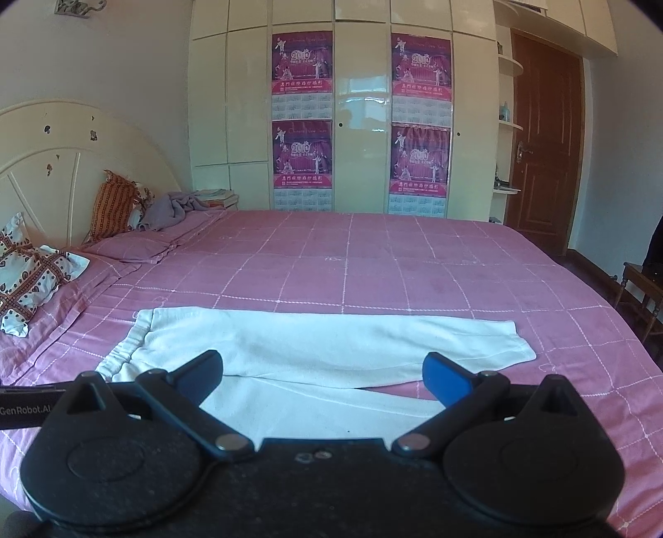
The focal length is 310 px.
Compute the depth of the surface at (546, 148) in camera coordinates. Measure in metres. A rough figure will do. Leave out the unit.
2.0
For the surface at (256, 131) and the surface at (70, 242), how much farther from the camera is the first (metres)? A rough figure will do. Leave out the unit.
0.9
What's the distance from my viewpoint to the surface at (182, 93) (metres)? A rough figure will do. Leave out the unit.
1.6
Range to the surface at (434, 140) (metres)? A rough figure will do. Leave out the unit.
1.7
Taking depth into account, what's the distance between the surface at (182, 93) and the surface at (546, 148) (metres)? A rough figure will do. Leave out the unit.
2.9
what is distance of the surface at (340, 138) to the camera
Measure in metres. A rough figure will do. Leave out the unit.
1.8
